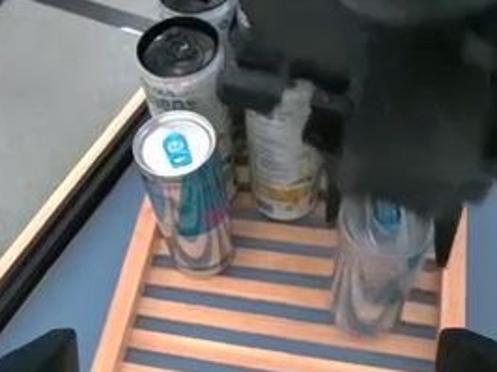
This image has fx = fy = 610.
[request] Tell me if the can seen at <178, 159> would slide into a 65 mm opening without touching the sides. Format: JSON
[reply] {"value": true}
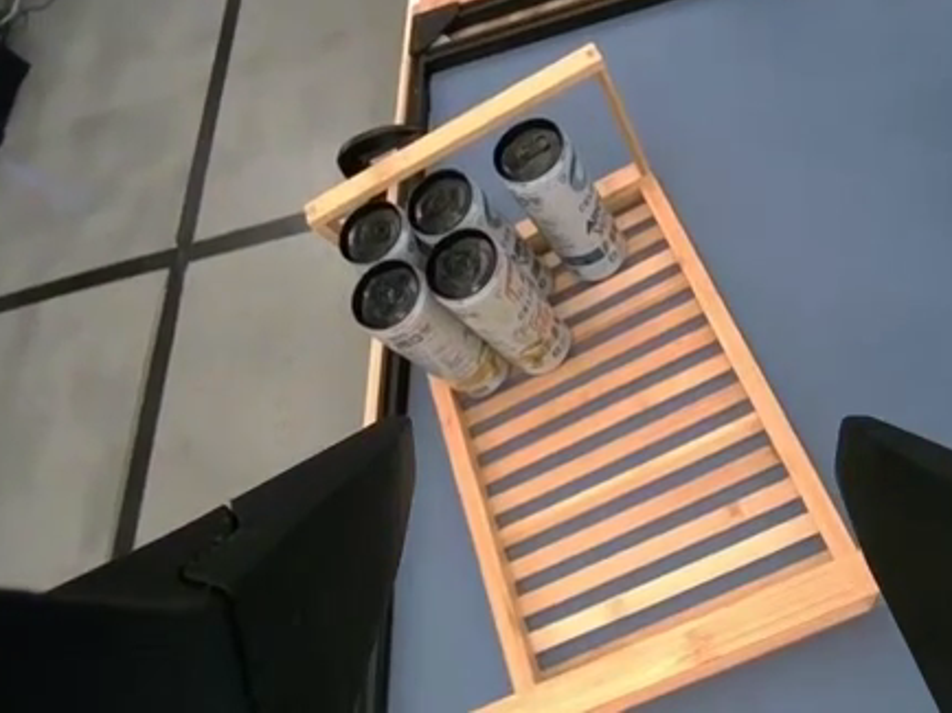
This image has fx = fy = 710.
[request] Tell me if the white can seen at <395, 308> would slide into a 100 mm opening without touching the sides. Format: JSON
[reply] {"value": true}
